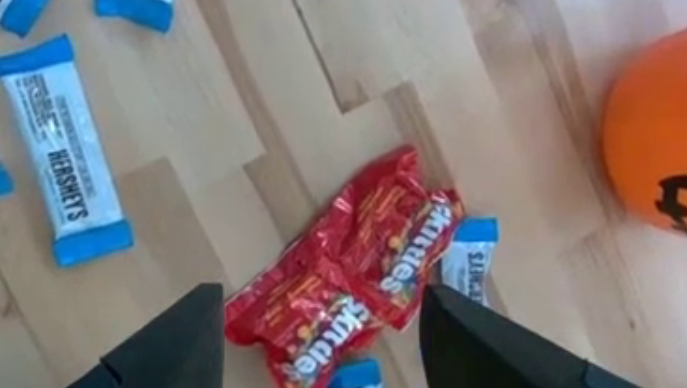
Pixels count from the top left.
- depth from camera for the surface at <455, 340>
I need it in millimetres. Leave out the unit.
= 93
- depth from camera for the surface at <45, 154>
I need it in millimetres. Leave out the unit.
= 247
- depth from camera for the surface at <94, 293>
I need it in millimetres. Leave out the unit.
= 264
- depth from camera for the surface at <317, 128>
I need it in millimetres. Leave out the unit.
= 304
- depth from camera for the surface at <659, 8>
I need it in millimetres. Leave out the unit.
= 389
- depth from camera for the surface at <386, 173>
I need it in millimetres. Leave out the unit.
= 307
